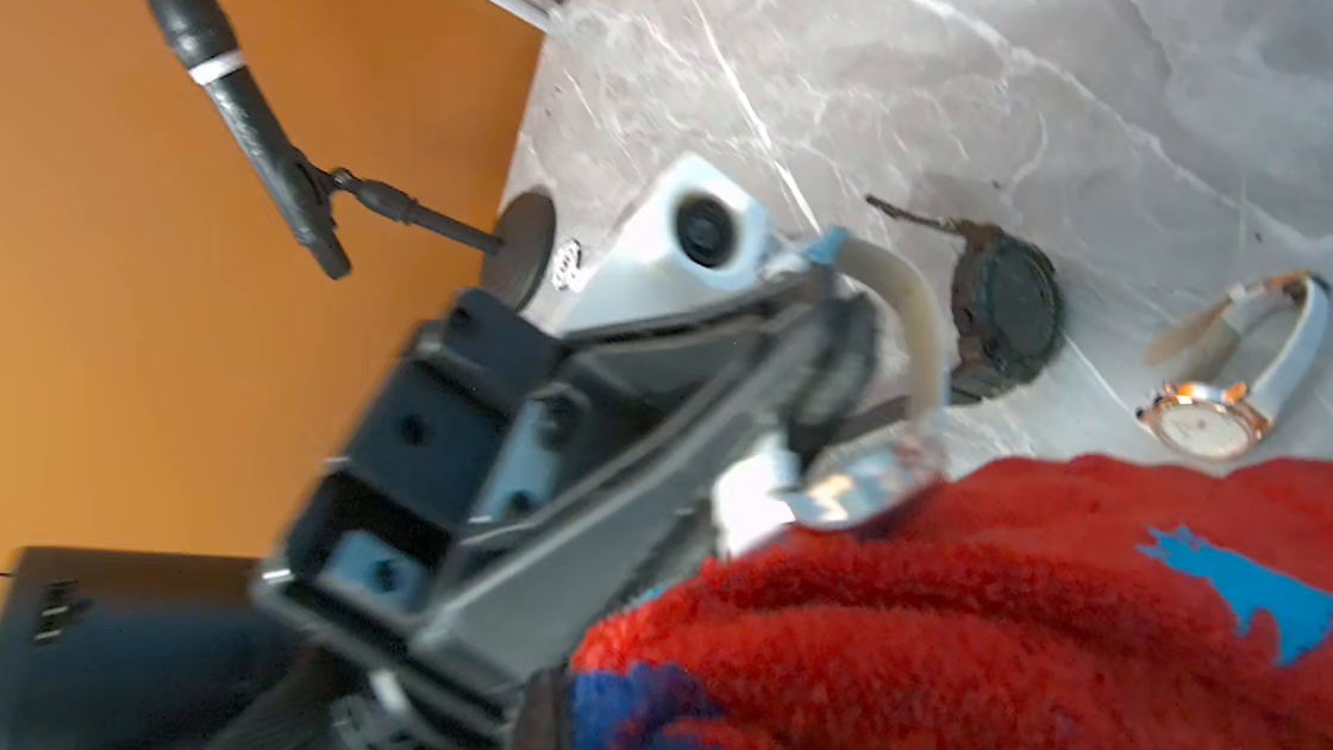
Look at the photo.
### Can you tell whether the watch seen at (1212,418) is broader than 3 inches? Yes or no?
No.

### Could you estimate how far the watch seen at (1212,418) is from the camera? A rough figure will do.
10 inches.

